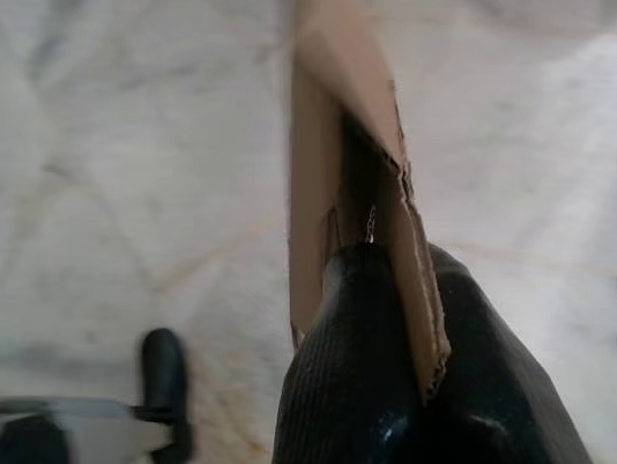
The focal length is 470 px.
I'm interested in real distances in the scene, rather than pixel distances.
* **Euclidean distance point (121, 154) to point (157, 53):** 7 inches
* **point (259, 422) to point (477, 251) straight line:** 16 inches
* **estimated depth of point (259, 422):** 27 inches
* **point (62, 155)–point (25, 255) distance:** 7 inches
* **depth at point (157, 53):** 30 inches
